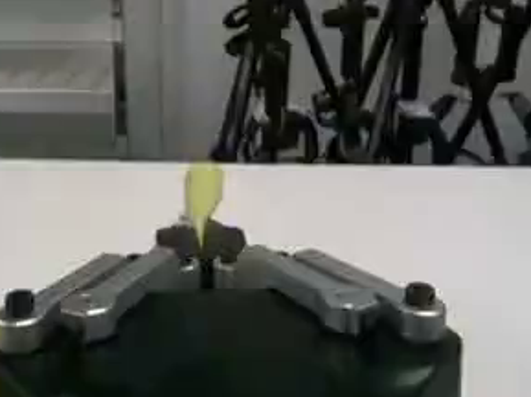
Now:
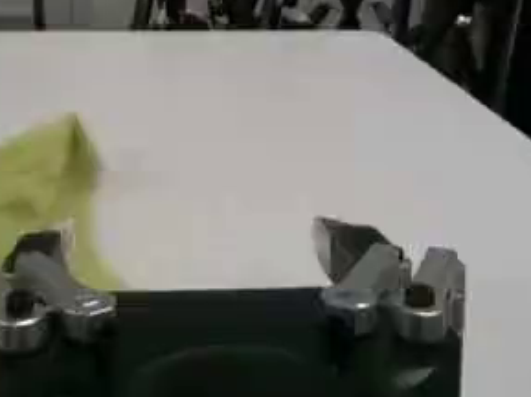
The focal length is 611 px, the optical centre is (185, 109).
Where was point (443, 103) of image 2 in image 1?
out of view
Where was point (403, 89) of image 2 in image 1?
out of view
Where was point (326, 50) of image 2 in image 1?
[481, 199]
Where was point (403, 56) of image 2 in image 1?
out of view
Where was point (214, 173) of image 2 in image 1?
out of view
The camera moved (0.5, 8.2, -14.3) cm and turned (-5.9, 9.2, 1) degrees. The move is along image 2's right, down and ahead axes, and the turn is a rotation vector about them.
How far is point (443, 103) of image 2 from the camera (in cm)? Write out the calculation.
Same point in image 1: out of view, so can't triangulate
Depth ~ 53.6 cm
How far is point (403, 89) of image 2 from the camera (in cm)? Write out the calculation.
Same point in image 1: out of view, so can't triangulate
Depth ~ 56.9 cm
